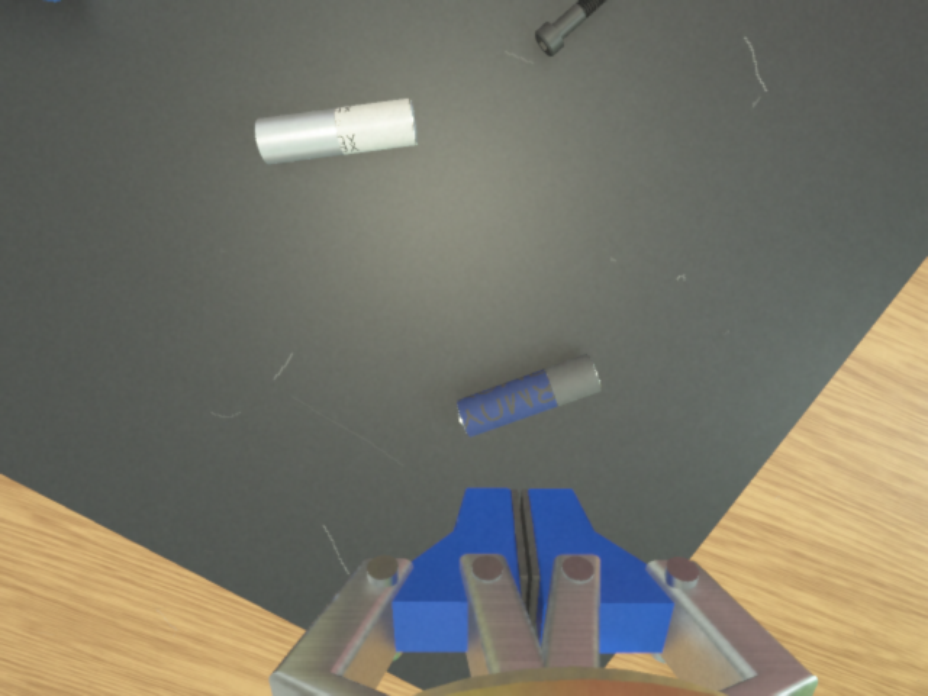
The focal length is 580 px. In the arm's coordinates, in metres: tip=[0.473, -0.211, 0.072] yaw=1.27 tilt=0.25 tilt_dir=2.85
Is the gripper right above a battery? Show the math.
Battery: at (528, 395)
Going straight down, the gripper lands at: (492, 361)
Error right in the picture ≈ 0.013 m
Error up in the picture ≈ -0.008 m
Picture right, in the arm's axes = (cos(yaw), sin(yaw)) = (cos(1.27), sin(1.27)) = (0.296, 0.955)
Picture up, in the arm's axes = (-sin(yaw), cos(yaw)) = (-0.955, 0.296)
Move = error right × picture right + error up × picture up = 0.013 × (0.296, 0.955) + (-0.008) × (-0.955, 0.296) = (0.011, 0.010) m
New position = tip + move = (0.473, -0.211) + (0.011, 0.010) = (0.484, -0.201) m
Length of the move = √(0.011² + 0.010²) = 0.015 m
Lined up (within 0.02 m)? 0.015 < 0.02, so yes
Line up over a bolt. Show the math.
Bolt: at (564, 25)
Going straight down, the gripper lands at: (492, 361)
Error right in the picture ≈ 0.021 m
Error up in the picture ≈ 0.111 m
Picture right, in the arm's axes = (cos(yaw), sin(yaw)) = (cos(1.27), sin(1.27)) = (0.296, 0.955)
Picture up, in the arm's axes = (-sin(yaw), cos(yaw)) = (-0.955, 0.296)
Move = error right × picture right + error up × picture up = 0.021 × (0.296, 0.955) + 0.111 × (-0.955, 0.296) = (-0.100, 0.053) m
New position = tip + move = (0.473, -0.211) + (-0.100, 0.053) = (0.373, -0.158) m
Length of the move = √((-0.100)² + 0.053²) = 0.113 m
Already lined up (within 0.02 m)? 0.113 ≥ 0.02, so no
